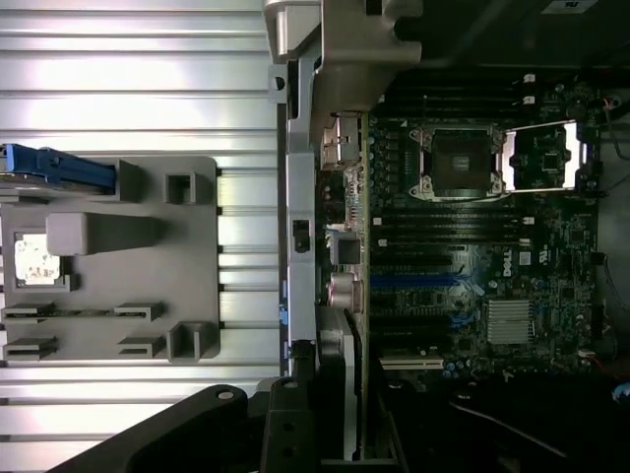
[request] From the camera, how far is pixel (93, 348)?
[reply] 40.1 centimeters
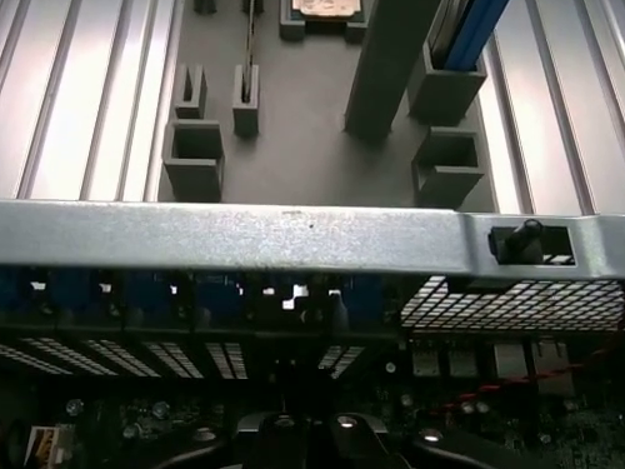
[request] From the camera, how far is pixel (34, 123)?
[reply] 31.5 centimeters
